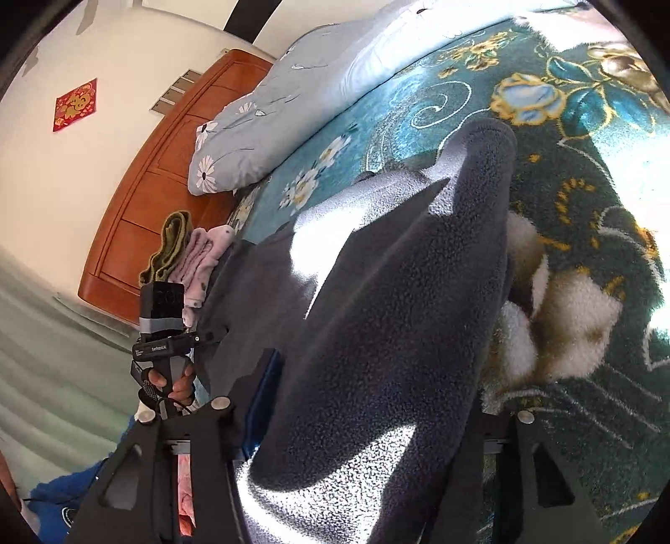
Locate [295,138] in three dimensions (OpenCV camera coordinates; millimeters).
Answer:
(-95, -372, 560)

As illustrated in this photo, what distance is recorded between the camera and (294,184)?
489 millimetres

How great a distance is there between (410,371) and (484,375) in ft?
0.19

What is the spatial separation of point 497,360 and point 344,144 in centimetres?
36.9

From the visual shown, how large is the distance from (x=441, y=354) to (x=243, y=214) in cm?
88.5

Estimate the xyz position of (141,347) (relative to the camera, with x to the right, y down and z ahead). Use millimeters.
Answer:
(-263, 83, 273)

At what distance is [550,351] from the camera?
78mm

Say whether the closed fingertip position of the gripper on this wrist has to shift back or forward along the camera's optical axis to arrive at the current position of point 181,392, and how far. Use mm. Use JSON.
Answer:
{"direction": "forward", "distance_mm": 180}

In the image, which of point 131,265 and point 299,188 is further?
point 131,265

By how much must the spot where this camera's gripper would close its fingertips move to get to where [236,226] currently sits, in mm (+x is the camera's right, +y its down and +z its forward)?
(-350, -255, 731)

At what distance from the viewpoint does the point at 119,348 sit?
920 mm

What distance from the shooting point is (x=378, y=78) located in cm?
32.9

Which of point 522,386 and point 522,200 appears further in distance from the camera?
point 522,200

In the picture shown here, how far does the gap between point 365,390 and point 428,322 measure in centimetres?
2.9

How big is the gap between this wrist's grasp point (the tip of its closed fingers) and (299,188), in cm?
40.0

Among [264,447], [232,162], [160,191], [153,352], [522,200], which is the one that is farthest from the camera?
[160,191]

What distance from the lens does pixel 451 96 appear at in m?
0.19

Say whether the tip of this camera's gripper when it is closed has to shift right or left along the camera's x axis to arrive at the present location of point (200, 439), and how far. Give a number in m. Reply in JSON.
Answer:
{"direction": "left", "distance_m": 0.040}

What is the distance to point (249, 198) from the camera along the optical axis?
86.3 centimetres

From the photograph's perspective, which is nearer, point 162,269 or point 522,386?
point 522,386

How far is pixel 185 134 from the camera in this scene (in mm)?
987

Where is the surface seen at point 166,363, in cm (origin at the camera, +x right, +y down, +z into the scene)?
(-23.3, 10.6, 29.1)

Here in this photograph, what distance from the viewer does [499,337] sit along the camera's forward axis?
101mm

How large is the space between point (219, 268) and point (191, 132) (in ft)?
3.26

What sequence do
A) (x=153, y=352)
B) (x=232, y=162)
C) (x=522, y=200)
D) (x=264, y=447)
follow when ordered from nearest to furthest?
(x=264, y=447) → (x=522, y=200) → (x=153, y=352) → (x=232, y=162)

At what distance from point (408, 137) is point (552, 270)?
20.2 centimetres

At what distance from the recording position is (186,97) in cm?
97.4
